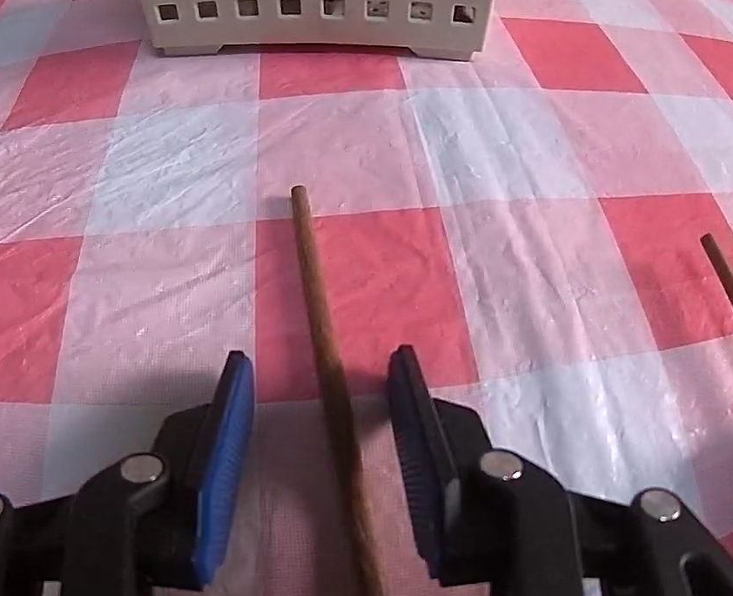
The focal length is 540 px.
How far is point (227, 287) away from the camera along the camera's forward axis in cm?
14.7

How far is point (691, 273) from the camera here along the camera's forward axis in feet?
0.51

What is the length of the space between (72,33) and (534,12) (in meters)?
0.23

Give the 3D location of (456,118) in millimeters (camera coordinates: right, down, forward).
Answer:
(33, -64, 185)

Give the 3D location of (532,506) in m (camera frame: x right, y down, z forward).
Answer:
(0.025, 0.032, 0.074)

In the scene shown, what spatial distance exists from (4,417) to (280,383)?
7.9 cm

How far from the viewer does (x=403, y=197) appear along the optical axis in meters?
0.17

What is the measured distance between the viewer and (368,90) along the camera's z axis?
192 millimetres

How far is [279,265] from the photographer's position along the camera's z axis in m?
0.15

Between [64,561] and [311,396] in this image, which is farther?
[311,396]

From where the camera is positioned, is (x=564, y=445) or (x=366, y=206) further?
(x=366, y=206)

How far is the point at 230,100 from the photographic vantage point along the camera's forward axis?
188 mm

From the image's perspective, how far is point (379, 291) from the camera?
14.9 centimetres

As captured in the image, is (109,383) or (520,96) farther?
(520,96)

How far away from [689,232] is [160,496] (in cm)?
17.8

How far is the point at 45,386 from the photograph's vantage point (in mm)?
128

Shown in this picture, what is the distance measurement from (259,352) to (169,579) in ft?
0.26

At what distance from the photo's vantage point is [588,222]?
0.537ft

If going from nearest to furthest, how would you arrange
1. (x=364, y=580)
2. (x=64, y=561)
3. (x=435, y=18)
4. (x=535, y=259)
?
(x=64, y=561)
(x=364, y=580)
(x=535, y=259)
(x=435, y=18)

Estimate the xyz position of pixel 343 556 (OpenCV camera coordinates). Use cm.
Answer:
(-0.4, 5.9, 11.3)

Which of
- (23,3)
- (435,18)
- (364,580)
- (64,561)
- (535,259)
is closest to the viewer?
(64,561)

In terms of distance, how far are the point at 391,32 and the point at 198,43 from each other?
80mm

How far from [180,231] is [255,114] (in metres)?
0.06
